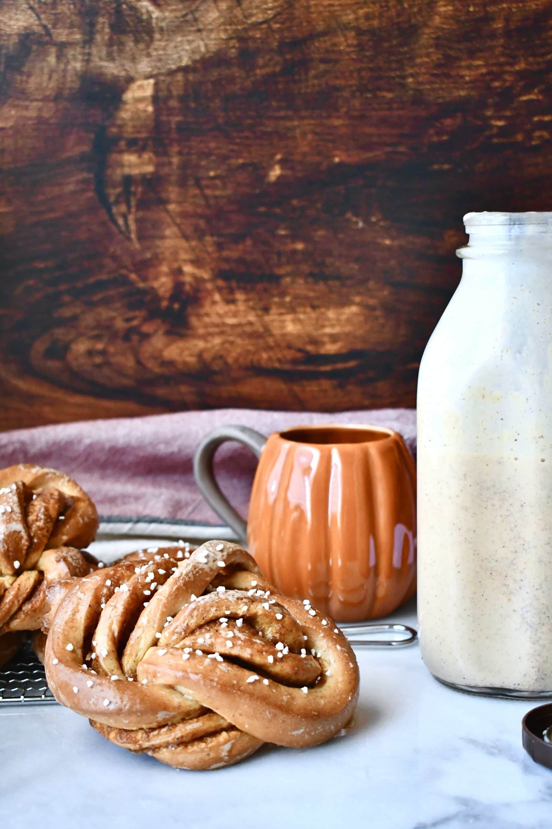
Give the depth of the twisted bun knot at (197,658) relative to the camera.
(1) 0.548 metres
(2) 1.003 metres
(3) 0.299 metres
(1) 0.548 metres
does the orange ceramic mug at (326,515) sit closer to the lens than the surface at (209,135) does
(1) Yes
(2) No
(1) Yes
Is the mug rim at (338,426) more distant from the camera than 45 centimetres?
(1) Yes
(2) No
(1) Yes
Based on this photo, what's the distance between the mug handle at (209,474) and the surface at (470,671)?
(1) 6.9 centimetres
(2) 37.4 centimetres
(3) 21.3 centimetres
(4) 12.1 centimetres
(3) 21.3 centimetres
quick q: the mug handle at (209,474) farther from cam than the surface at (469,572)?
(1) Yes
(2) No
(1) Yes
